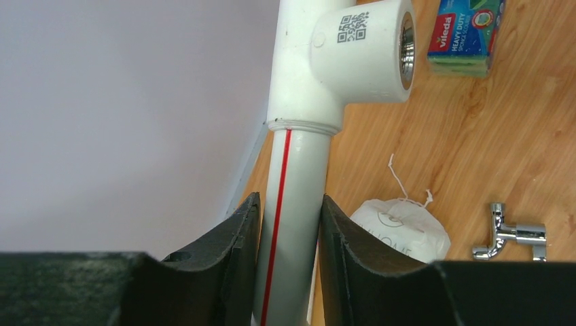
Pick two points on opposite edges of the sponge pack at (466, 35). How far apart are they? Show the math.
True size ≈ 7.7 cm
Edges: (434, 27), (494, 42)
Apparent size = √((494 - 434)² + (42 - 27)²) = 62 px
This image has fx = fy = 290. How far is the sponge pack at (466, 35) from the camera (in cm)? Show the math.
Distance from the camera = focal length · true size / apparent size = 290 · 7.7 / 62 = 36.0 cm
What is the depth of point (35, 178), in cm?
38.1
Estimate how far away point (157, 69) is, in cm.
44.1
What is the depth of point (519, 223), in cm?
37.3
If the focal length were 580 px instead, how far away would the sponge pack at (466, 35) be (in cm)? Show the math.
Distance from the camera = focal length · true size / apparent size = 580 · 7.7 / 62 = 72.0 cm
